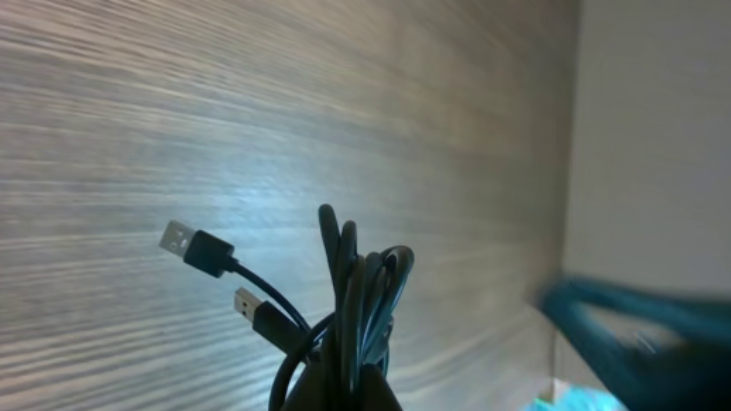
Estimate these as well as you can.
### What is the depth value of the surface at (191,153)? I need it in centimeters. Reply in plain English.
25.1 centimeters or so.

### Checking: how far is the surface at (377,55) from my camera right now? I need it in centimeters. Reply in plain English.
Roughly 38.0 centimeters from the viewpoint.

### How far into the scene is the surface at (335,153), counting from the camera? I need it in centimeters. Reply in plain English.
The camera is 34.5 centimeters from the surface at (335,153).

### Looking at this photo, what's the depth of the surface at (88,44)? I need it in centimeters. Reply in plain English.
20.7 centimeters, roughly.

### Give the depth of the surface at (545,321) relative to the camera. I need it in centimeters. Reply in plain English.
Maybe 79.5 centimeters.

### Which is nearer in depth, the surface at (229,109) or the surface at (539,335)? Reply in plain English.
The surface at (229,109) is closer.

### What's the as-the-crow-flies distance from the surface at (88,44) to the surface at (191,153)? I need it in centimeters. Reply in plain English.
Approximately 7.0 centimeters.

### The surface at (539,335) to the surface at (545,321), how far? I need it in centimeters. Reply in plain English.
Straight line: 3.0 centimeters.

